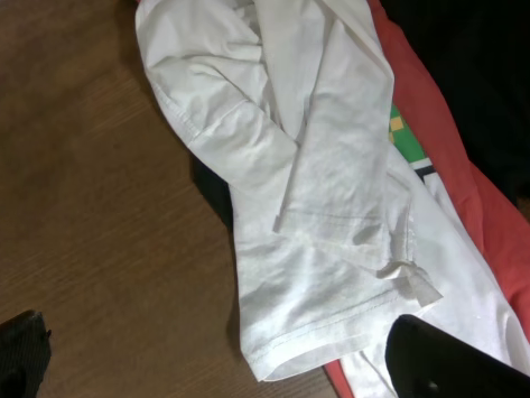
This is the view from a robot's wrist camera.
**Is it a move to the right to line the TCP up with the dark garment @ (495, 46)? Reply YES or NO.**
YES

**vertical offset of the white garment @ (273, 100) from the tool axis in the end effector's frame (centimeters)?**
You'd move 2.5 cm up.

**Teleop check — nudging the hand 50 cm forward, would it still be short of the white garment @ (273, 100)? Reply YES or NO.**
NO

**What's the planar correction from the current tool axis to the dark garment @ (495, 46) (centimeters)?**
The gripper should go 23.2 cm right and 6.2 cm up.

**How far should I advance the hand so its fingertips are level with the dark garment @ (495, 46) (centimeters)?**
Approx. 25.8 cm.

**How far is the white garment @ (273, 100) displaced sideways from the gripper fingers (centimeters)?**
It comes to 4.1 cm right.

